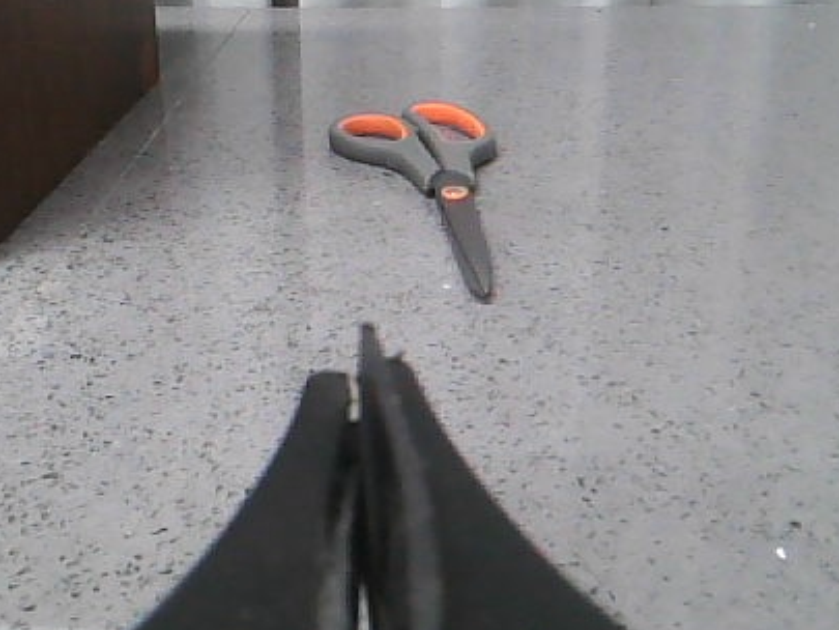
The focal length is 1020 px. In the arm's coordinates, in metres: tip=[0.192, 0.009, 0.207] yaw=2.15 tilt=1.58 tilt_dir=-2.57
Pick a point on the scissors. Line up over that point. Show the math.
Scissors: at (434, 166)
Where the gripper would land: below the image
Error right in the image ≈ 0.029 m
Error up in the image ≈ 0.330 m
Image right, in the arm's axes = (cos(yaw), sin(yaw)) = (cos(2.15), sin(2.15)) = (-0.547, 0.837)
Image up, in the arm's axes = (-sin(yaw), cos(yaw)) = (-0.837, -0.547)
Move = error right · image right + error up · image up = 0.029 · (-0.547, 0.837) + 0.330 · (-0.837, -0.547) = (-0.292, -0.156) m
New position = tip + move = (0.192, 0.009) + (-0.292, -0.156) = (-0.100, -0.147) m
Length of the move = √((-0.292)² + (-0.156)²) = 0.331 m
Lined up to begin with (within 0.02 m)? 0.331 ≥ 0.02, so no
